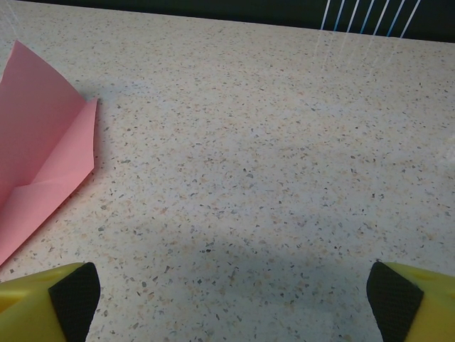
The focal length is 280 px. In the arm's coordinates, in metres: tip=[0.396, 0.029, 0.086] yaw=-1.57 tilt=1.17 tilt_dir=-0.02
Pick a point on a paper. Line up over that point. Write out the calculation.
Paper: pixel (46, 117)
Where the gripper would land: (227, 329)
Offset right in the picture ≈ -0.145 m
Offset up in the picture ≈ 0.144 m
Picture right, in the arm's axes = (cos(yaw), sin(yaw)) = (cos(-1.57), sin(-1.57)) = (0.001, -1.000)
Picture up, in the arm's axes = (-sin(yaw), cos(yaw)) = (1.000, 0.001)
Move = offset right · picture right + offset up · picture up = -0.145 · (0.001, -1.000) + 0.144 · (1.000, 0.001) = (0.144, 0.145) m
Goal = tip + move = (0.396, 0.029) + (0.144, 0.145) = (0.540, 0.174) m
Length of the move = √(0.144² + 0.145²) = 0.204 m
Lined up before the move (within 0.02 m)? 0.204 ≥ 0.02, so no
